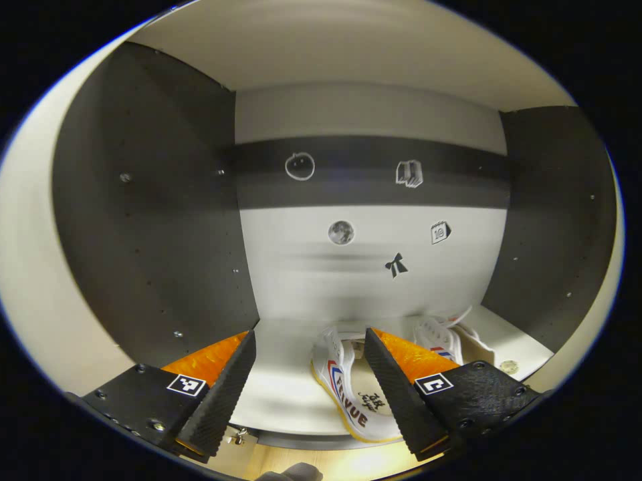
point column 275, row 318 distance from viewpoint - 39.2 centimetres
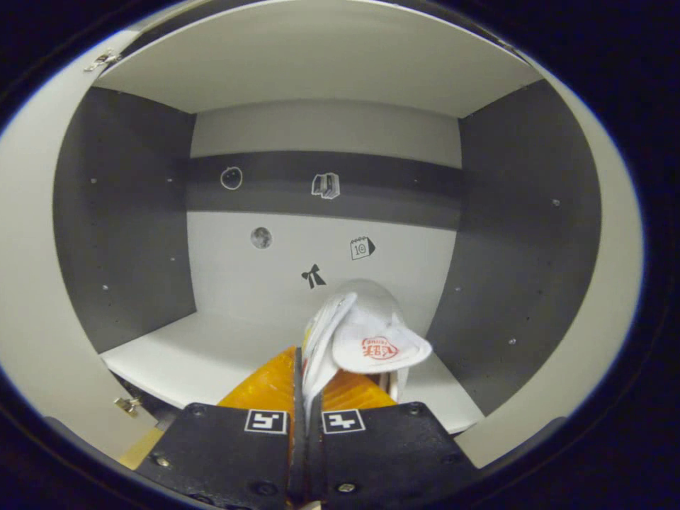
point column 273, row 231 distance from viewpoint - 35.6 centimetres
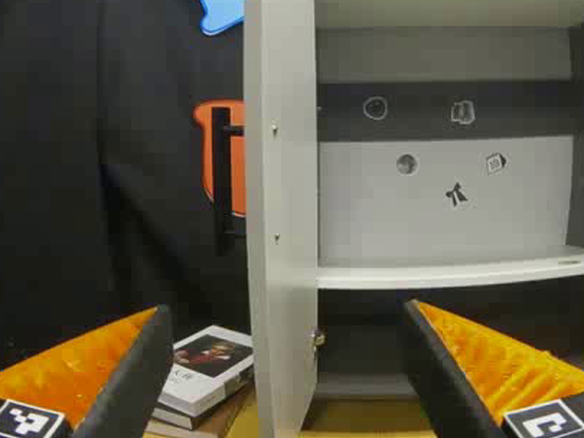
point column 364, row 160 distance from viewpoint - 73.9 centimetres
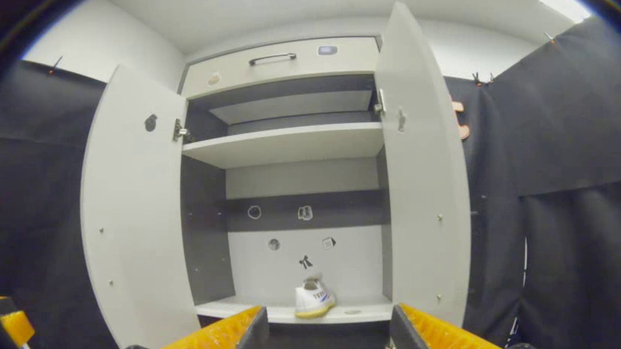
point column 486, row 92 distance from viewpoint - 95.5 centimetres
